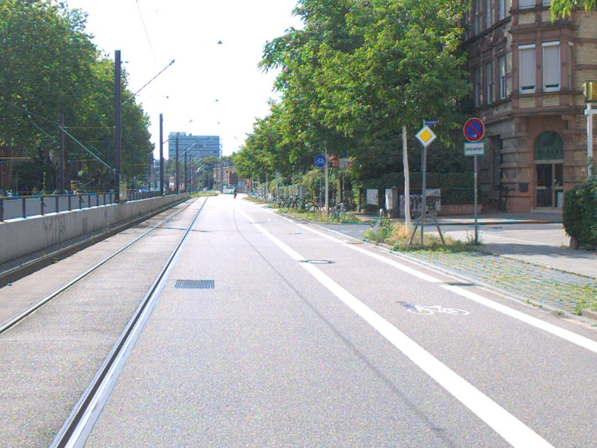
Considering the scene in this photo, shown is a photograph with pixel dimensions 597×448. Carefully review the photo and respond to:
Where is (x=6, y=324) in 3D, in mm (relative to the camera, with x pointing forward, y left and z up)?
(9749, 3324, -1097)

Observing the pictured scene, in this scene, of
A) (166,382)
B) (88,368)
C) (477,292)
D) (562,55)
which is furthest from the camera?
(562,55)

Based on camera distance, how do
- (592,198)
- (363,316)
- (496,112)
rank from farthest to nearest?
1. (496,112)
2. (592,198)
3. (363,316)

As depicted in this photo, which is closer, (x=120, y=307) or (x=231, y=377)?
(x=231, y=377)

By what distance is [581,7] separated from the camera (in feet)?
30.7

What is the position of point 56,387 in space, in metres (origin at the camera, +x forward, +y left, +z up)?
(6.59, 1.85, -1.20)

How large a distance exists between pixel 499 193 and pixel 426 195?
938cm

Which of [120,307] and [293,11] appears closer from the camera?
[120,307]

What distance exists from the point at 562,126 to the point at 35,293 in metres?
33.8

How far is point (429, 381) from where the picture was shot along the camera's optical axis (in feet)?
23.6

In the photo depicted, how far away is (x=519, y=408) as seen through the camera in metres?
6.37

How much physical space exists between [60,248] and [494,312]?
39.1ft

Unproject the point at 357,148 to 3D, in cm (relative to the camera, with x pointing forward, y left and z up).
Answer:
(4328, -289, 356)

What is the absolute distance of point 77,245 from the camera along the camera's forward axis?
2134 centimetres

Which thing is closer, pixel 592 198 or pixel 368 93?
pixel 592 198

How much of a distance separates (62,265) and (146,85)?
20.9 m

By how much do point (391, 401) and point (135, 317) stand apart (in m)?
4.70

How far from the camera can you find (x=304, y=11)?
164 feet

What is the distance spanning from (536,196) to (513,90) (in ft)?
16.2

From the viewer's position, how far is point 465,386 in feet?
23.2

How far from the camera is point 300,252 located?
21.5 metres

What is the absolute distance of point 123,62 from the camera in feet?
122

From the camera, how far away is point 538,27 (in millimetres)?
40530
